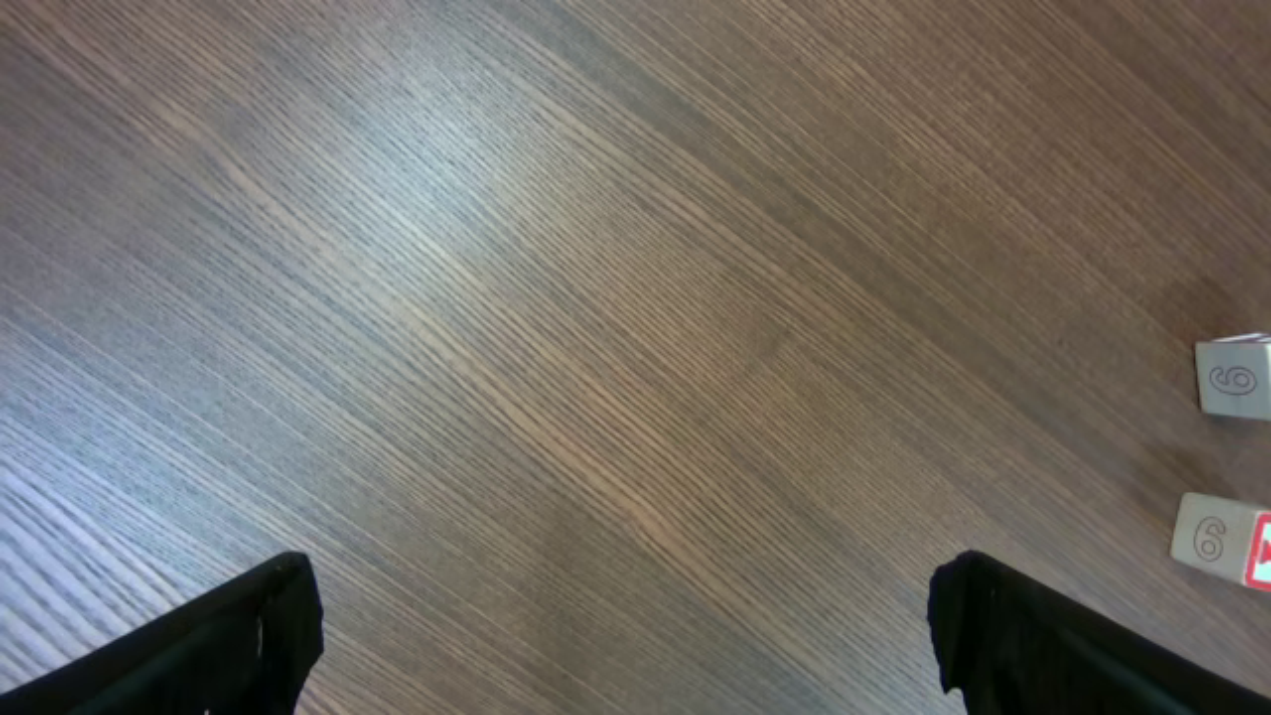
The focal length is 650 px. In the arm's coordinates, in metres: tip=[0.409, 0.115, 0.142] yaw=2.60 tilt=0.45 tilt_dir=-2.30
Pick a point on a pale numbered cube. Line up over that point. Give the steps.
Pale numbered cube: pixel (1234, 358)
Going straight down, the gripper lands at: (599, 441)
Error right in the picture ≈ 0.251 m
Error up in the picture ≈ 0.035 m
Picture right, in the arm's axes = (cos(yaw), sin(yaw)) = (cos(2.60), sin(2.60)) = (-0.857, 0.516)
Picture up, in the arm's axes = (-sin(yaw), cos(yaw)) = (-0.516, -0.857)
Move = error right × picture right + error up × picture up = 0.251 × (-0.857, 0.516) + 0.035 × (-0.516, -0.857) = (-0.233, 0.100) m
Target = tip + move = (0.409, 0.115) + (-0.233, 0.100) = (0.176, 0.215) m
Distance to move = √((-0.233)² + 0.100²) = 0.254 m
Lined up already (within 0.02 m)? 0.254 ≥ 0.02, so no
